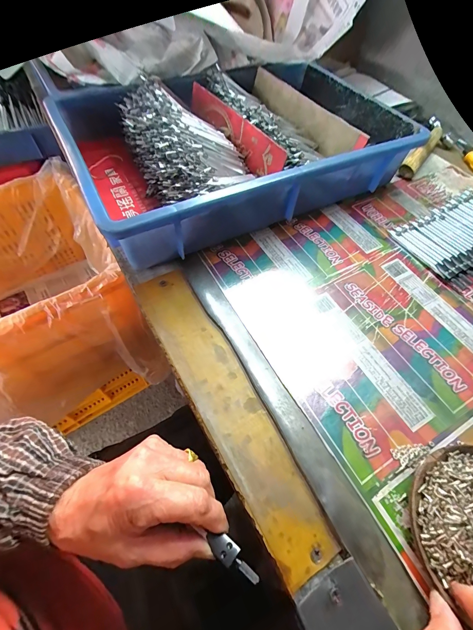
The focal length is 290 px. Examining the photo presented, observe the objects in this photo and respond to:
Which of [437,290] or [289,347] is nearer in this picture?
[289,347]

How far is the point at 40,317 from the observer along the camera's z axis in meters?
0.439

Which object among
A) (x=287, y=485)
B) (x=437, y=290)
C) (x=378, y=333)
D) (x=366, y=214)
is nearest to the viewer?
(x=287, y=485)

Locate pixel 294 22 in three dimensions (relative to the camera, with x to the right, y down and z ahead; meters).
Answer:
(0.081, -0.412, 0.408)

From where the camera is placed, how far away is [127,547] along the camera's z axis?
0.182m

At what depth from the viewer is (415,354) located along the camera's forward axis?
0.955ft

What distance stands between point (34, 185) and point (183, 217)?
484mm

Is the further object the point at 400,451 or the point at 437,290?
the point at 437,290

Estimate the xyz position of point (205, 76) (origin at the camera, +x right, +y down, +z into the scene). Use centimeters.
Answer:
(-4.4, -34.5, 41.9)

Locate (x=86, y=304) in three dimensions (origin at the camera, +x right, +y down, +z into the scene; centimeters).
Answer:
(-25.1, -1.7, 48.7)

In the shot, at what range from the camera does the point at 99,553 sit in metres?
0.181

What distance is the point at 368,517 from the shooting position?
0.694ft

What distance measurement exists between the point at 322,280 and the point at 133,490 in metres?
0.271

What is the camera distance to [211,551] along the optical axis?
19.5cm

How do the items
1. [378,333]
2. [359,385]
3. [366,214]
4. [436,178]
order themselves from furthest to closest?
[436,178], [366,214], [378,333], [359,385]

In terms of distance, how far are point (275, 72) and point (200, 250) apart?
367 millimetres

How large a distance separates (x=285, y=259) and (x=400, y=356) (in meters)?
0.162

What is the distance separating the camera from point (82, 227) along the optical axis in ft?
1.915

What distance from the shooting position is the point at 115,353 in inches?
24.11

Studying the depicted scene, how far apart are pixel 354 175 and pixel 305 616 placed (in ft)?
1.410

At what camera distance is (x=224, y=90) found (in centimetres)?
40.5

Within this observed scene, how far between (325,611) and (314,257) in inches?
12.22

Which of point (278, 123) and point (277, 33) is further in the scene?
point (277, 33)
